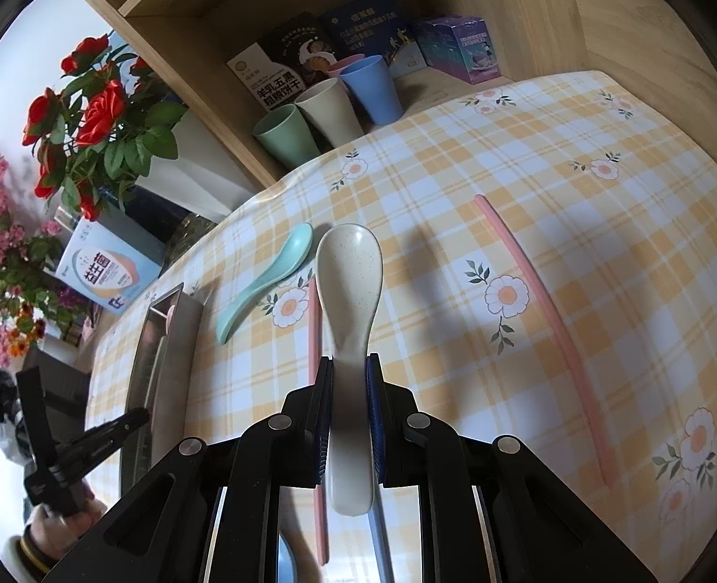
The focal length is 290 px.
Estimate the real-world distance between point (434, 489) and point (141, 408).
(A) 32.2 centimetres
(B) 61.3 centimetres
A
Figure out whether point (462, 400) or point (474, 275) is nearer the camera.
(A) point (474, 275)
(B) point (462, 400)
B
Tell me the distance from the viewpoint to point (595, 302).
(A) 9.3 centimetres
(B) 13.6 centimetres
B
Can you tell how far point (434, 489) is from the camera?
(A) 2.6 centimetres
(B) 5.3 centimetres
(C) 10.5 centimetres
B
I'd like the distance from the camera to point (141, 408).
(A) 23.3 centimetres
(B) 38.4 centimetres
A
